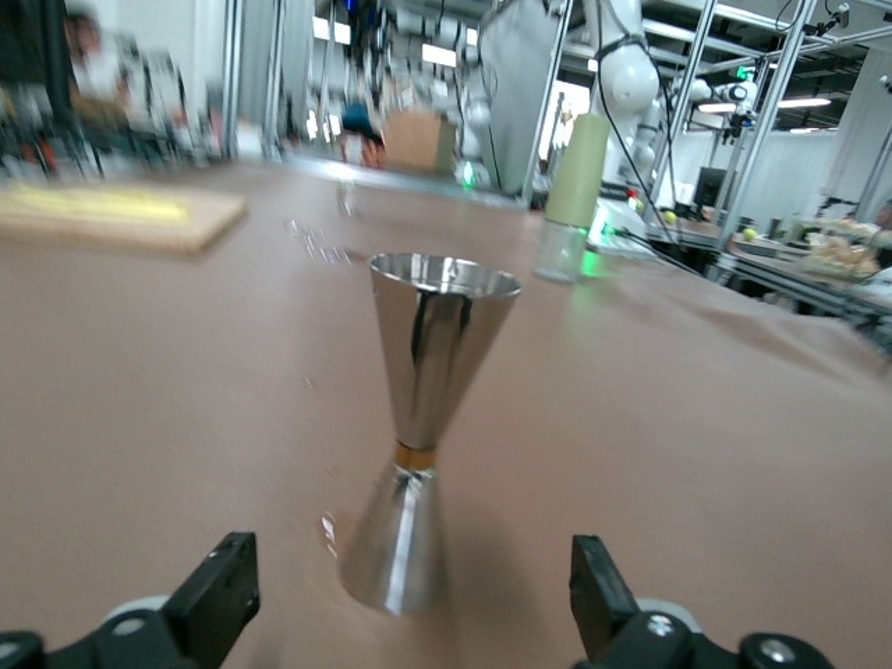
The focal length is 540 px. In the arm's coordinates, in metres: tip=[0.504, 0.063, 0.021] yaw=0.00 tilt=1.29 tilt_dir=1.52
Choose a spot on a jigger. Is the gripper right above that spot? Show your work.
Jigger: pixel (443, 307)
Spot straight below the gripper: (401, 629)
Offset right in the picture ≈ -0.003 m
Offset up in the picture ≈ 0.027 m
Picture right, in the arm's axes = (cos(yaw), sin(yaw)) = (cos(0.00), sin(0.00)) = (1.000, 0.000)
Picture up, in the arm's axes = (-sin(yaw), cos(yaw)) = (0.000, 1.000)
Move = offset right · picture right + offset up · picture up = -0.003 · (1.000, 0.000) + 0.027 · (0.000, 1.000) = (-0.003, 0.027) m
Target = tip + move = (0.504, 0.063) + (-0.003, 0.027) = (0.501, 0.090) m
Distance to move = √((-0.003)² + 0.027²) = 0.027 m
Lined up (within 0.02 m)? 0.027 ≥ 0.02, so no
